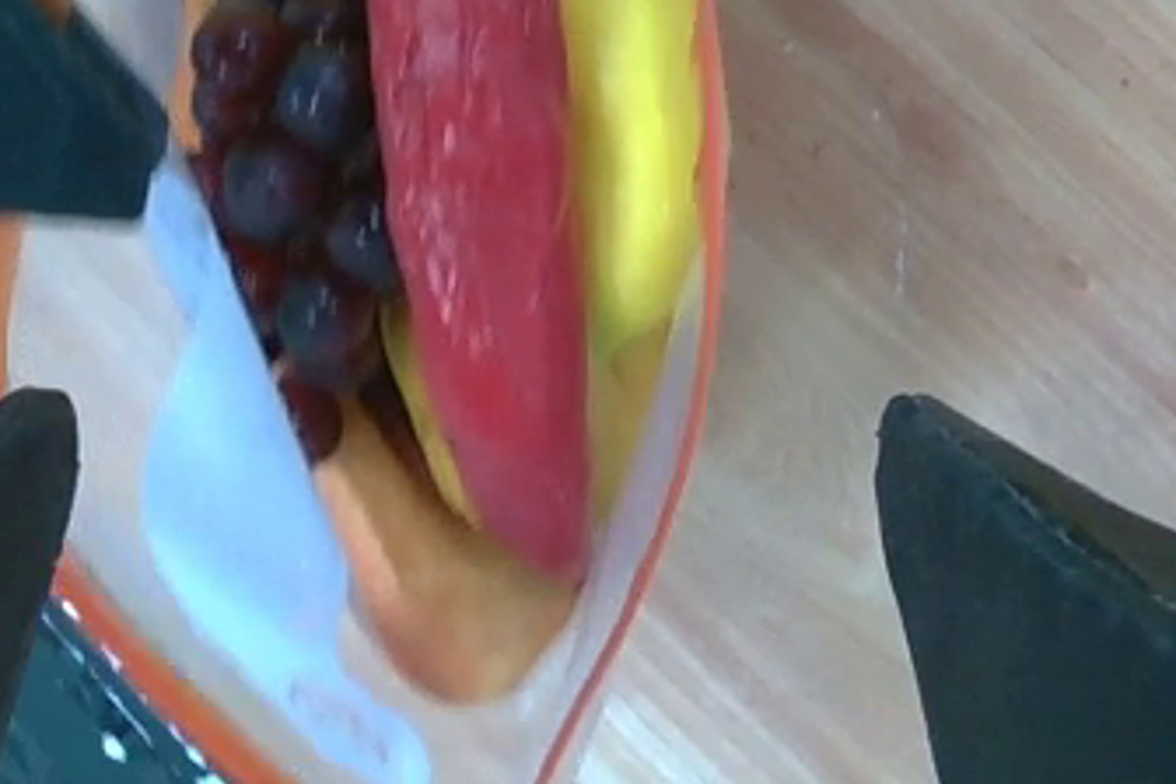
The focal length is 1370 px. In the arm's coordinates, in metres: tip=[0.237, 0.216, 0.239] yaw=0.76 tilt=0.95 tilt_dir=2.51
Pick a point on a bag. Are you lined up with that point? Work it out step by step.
Bag: pixel (481, 460)
Where the gripper would land, going straight down: (605, 397)
Error right in the picture ~ -0.019 m
Error up in the picture ~ -0.010 m
Picture right, in the arm's axes = (cos(yaw), sin(yaw)) = (cos(0.76), sin(0.76)) = (0.725, 0.689)
Picture up, in the arm's axes = (-sin(yaw), cos(yaw)) = (-0.689, 0.725)
Move = error right * picture right + error up * picture up = -0.019 * (0.725, 0.689) + (-0.010) * (-0.689, 0.725) = (-0.007, -0.020) m
New position = tip + move = (0.237, 0.216) + (-0.007, -0.020) = (0.230, 0.196) m
Distance to move = sqrt((-0.007)**2 + (-0.020)**2) = 0.021 m
Lined up (within 0.02 m)? 0.021 >= 0.02, so no
